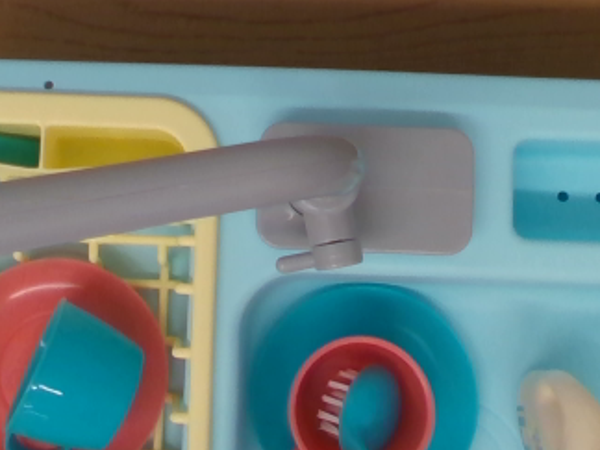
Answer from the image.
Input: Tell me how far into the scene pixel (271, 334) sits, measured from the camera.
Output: about 506 millimeters
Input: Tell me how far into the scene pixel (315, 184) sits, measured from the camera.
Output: about 299 millimeters
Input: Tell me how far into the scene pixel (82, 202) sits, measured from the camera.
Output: about 266 millimeters
